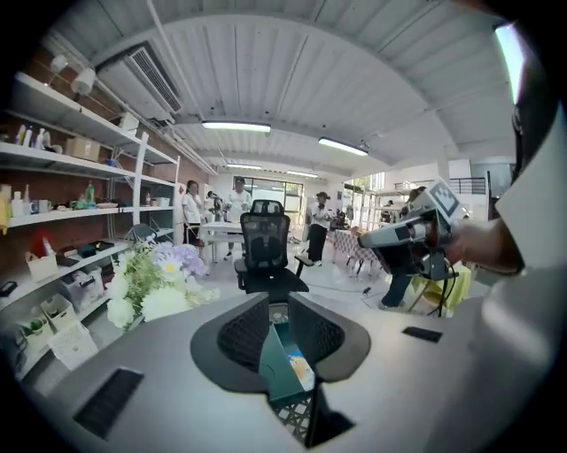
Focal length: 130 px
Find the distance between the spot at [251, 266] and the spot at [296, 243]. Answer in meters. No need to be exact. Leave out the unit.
3.4
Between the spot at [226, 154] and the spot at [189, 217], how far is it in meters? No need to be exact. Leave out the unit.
2.7
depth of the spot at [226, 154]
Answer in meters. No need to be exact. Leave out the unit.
3.8
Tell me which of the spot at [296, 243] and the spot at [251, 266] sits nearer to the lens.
spot at [251, 266]
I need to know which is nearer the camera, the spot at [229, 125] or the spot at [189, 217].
spot at [229, 125]
